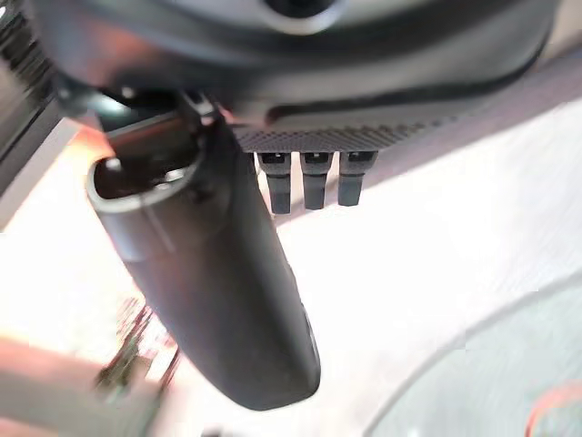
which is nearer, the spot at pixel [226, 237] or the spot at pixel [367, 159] The spot at pixel [226, 237].
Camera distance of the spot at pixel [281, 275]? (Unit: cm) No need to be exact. Roughly 8cm.
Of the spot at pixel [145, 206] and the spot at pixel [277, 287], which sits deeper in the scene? The spot at pixel [277, 287].
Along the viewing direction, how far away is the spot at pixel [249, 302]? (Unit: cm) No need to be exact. Roughly 8cm.
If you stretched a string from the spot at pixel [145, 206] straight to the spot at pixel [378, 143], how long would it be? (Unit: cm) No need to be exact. Roughly 6cm.
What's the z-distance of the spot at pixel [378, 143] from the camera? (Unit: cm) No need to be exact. Roughly 7cm.
